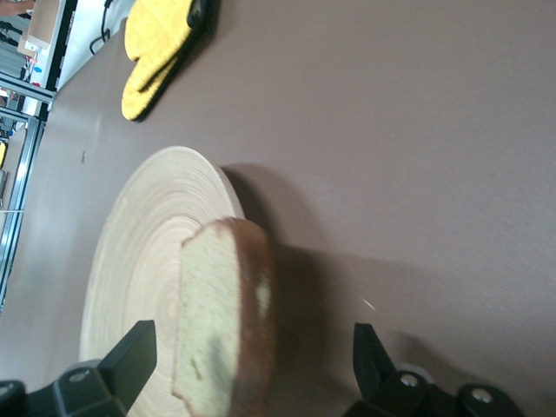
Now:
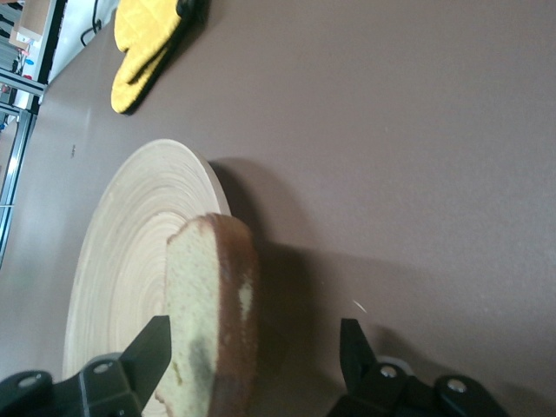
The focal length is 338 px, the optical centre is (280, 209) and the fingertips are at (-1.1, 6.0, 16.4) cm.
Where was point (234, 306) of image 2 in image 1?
[253, 304]
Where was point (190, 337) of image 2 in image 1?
[209, 334]
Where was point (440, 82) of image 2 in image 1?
[442, 91]
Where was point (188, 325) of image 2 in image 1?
[206, 323]
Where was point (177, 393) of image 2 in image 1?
[197, 388]
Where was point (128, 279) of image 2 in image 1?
[141, 281]
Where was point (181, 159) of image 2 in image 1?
[194, 165]
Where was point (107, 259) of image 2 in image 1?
[120, 262]
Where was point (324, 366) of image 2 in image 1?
[336, 367]
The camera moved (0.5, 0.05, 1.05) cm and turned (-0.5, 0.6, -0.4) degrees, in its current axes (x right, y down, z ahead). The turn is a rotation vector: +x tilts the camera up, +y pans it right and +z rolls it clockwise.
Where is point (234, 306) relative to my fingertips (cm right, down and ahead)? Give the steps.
Match in image 1: (253, 304)
Lens distortion: small
With the camera's turn undone = (253, 304) rotated by (0.5, -0.6, 0.4) degrees = (249, 301)
Disparity in x = 249 - 234 = 15 px
Pixels from centre = 249 - 280 = -31 px
Depth = (focal length · move right - pixels from centre · move ahead) / disparity = (338 · 0.5 - (-31) · 1.05) / 15 = (169 - (-32.55)) / 15 = 201.55 / 15 = 13.4 cm
Right of the camera = (x - centre x) · depth / focal length = (234 - 280) · 13.4 / 338 = -1.8 cm
Down from the camera = (y - centre y) · depth / focal length = (306 - 209) · 13.4 / 338 = 3.8 cm
From the fingertips = (right, down, depth) - fingertips = (-1.8, 3.8, 13.4) - (-1.1, 6.0, 16.4) = (-0.7, -2.2, -3.0) cm
Is that point where the fingertips would close? no
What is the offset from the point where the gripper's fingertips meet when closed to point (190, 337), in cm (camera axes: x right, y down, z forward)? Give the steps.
Match in image 1: (209, 334)
Lens distortion: small
With the camera's turn undone = (209, 334) rotated by (0.5, -0.6, 0.4) degrees = (205, 330)
Disparity in x = 205 - 190 = 15 px
Pixels from centre = 205 - 280 = -75 px
Depth = (focal length · move right - pixels from centre · move ahead) / disparity = (338 · 0.5 - (-75) · 1.05) / 15 = (169 - (-78.75)) / 15 = 247.75 / 15 = 16.5 cm
Right of the camera = (x - centre x) · depth / focal length = (190 - 280) · 16.5 / 338 = -4.4 cm
Down from the camera = (y - centre y) · depth / focal length = (337 - 209) · 16.5 / 338 = 6.2 cm
From the fingertips = (right, down, depth) - fingertips = (-4.4, 6.2, 16.5) - (-1.1, 6.0, 16.4) = (-3.3, 0.2, 0.1) cm
Is that point where the fingertips would close? maybe
